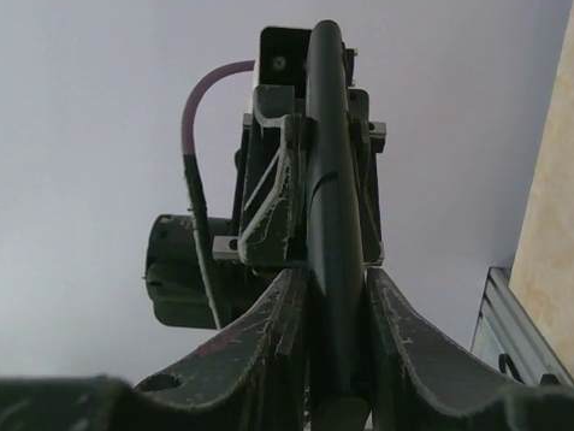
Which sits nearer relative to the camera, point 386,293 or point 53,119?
point 386,293

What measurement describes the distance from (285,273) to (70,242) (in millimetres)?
645

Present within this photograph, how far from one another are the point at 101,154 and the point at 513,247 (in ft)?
1.80

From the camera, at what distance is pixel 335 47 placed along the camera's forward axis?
0.643 ft

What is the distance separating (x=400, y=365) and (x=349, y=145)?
0.311ft

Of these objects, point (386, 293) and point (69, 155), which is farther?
point (69, 155)

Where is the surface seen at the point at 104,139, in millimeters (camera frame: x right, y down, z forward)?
(-220, -93, 661)

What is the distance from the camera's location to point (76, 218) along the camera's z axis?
2.305 feet

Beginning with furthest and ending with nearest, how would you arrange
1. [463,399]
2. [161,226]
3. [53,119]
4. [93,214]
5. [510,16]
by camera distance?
[93,214] > [53,119] > [510,16] > [161,226] > [463,399]

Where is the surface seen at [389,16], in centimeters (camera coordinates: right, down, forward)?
(11.8, -23.0, 58.5)

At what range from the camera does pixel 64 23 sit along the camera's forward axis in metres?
0.61

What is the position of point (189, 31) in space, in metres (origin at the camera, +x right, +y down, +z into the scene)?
(-0.110, -0.210, 0.608)

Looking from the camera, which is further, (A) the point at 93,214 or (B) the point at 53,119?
(A) the point at 93,214

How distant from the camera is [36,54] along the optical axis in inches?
24.73

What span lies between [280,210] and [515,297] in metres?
0.51

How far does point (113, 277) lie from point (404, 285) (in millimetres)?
395

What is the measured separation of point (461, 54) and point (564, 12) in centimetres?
13.0

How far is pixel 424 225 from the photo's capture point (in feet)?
2.22

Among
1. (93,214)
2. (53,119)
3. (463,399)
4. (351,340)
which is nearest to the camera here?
(463,399)

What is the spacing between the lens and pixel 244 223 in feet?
0.77

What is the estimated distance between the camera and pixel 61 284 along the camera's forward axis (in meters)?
0.74

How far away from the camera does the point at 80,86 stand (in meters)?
0.64

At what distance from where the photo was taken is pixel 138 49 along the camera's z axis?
618 millimetres
